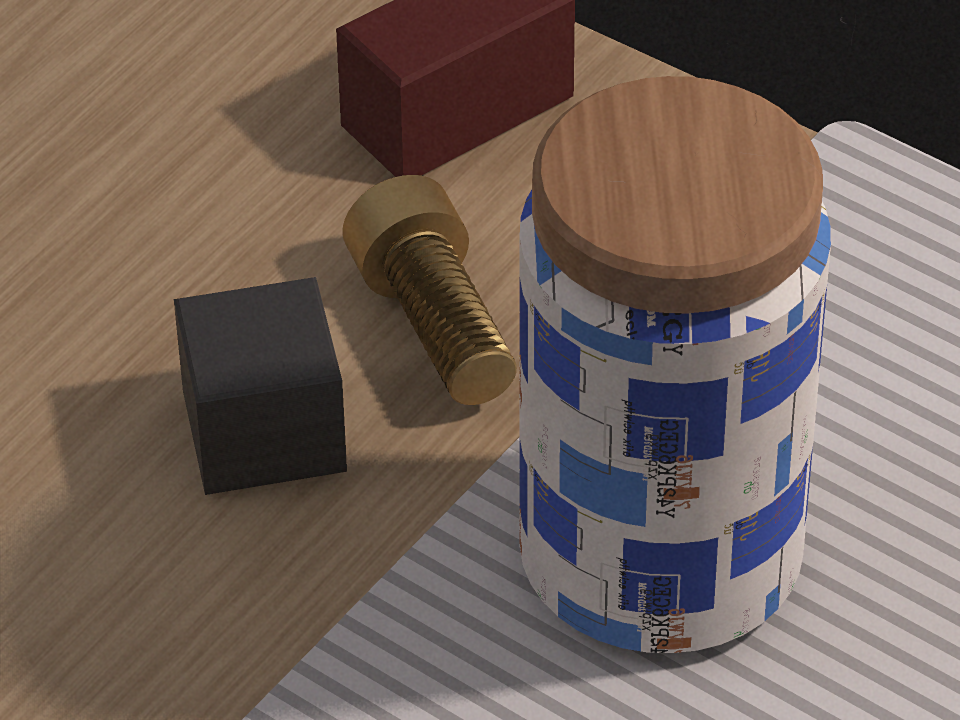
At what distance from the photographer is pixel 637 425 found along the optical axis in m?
0.837

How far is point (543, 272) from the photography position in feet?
2.718

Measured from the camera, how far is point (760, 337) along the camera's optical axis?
2.693 feet

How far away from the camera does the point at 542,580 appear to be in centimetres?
90.2

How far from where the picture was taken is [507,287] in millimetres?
995

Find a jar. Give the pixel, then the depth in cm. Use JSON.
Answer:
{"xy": [669, 361], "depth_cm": 82.0}

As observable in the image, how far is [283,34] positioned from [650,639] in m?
0.259

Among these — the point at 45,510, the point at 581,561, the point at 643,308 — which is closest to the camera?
the point at 643,308

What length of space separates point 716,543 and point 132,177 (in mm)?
240

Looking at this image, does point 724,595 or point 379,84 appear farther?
point 379,84

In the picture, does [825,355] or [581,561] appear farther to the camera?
[825,355]

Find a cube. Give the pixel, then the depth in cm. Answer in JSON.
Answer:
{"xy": [261, 385], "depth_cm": 91.9}

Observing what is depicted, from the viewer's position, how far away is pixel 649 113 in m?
0.838

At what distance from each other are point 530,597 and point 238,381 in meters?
0.092

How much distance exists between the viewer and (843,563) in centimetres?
92.4

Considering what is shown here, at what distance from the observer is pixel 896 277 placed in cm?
99.3

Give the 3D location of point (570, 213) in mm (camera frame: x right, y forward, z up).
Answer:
(20, 816, 33)

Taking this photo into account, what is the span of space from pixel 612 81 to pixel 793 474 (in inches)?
8.39

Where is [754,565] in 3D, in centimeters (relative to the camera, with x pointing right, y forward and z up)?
(6.7, 88.3, -5.0)
